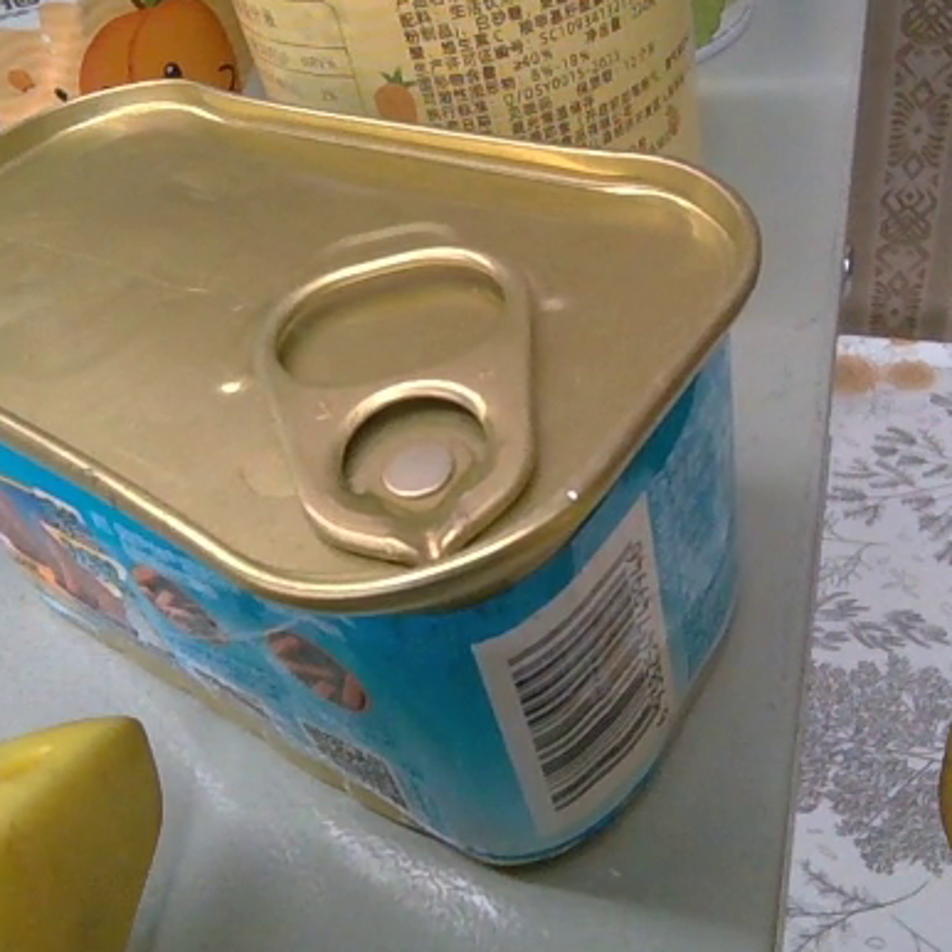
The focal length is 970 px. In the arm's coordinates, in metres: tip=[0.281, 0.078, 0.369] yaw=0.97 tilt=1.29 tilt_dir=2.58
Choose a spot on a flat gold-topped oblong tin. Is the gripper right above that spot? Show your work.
Flat gold-topped oblong tin: pixel (272, 368)
Going straight down, the gripper lands at: (552, 758)
Error right in the image ≈ -0.016 m
Error up in the image ≈ 0.011 m
Image right, in the arm's axes = (cos(yaw), sin(yaw)) = (cos(0.97), sin(0.97)) = (0.565, 0.825)
Image up, in the arm's axes = (-sin(yaw), cos(yaw)) = (-0.825, 0.565)
Move = error right · image right + error up · image up = -0.016 · (0.565, 0.825) + 0.011 · (-0.825, 0.565) = (-0.018, -0.007) m
New position = tip + move = (0.281, 0.078) + (-0.018, -0.007) = (0.263, 0.071) m
Distance to move = √((-0.018)² + (-0.007)²) = 0.019 m
Lined up (within 0.02 m)? 0.019 < 0.02, so yes
